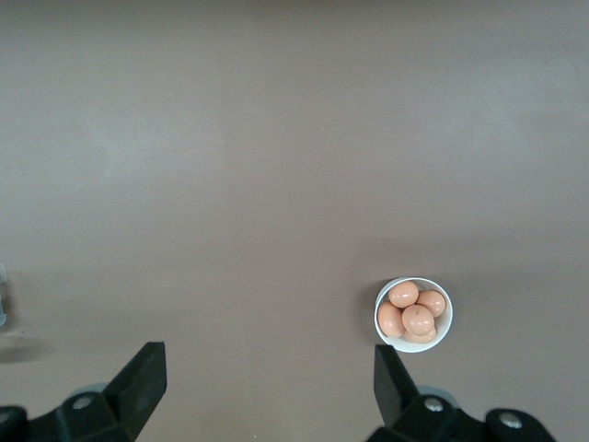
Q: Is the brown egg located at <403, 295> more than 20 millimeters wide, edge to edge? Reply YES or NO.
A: YES
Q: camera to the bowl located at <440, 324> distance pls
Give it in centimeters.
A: Close to 54.1 centimeters.
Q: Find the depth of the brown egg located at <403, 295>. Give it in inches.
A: Somewhere near 20.8 inches.
